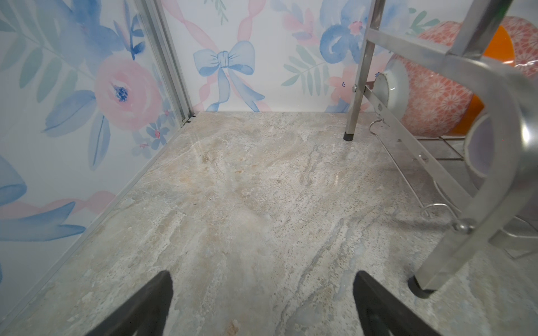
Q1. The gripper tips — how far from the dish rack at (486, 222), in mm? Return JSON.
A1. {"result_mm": 123}

